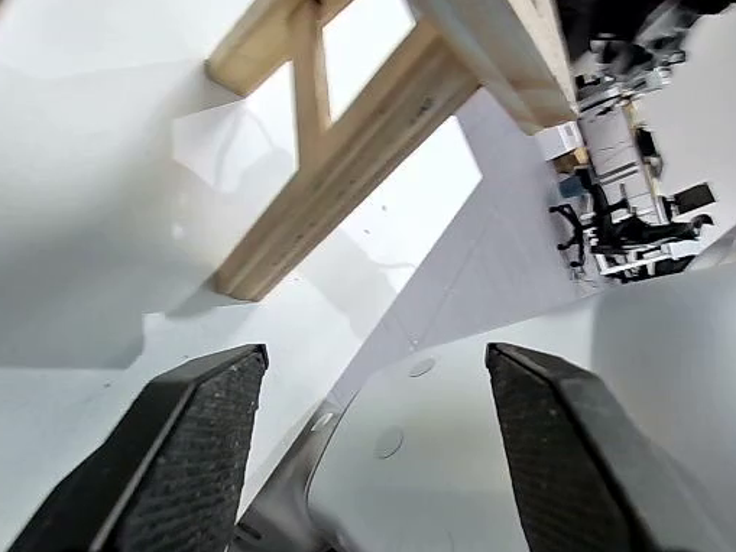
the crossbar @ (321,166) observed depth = 225 mm
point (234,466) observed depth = 83 mm
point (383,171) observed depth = 230 mm
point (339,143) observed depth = 217 mm
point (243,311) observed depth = 314 mm
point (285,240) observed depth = 264 mm
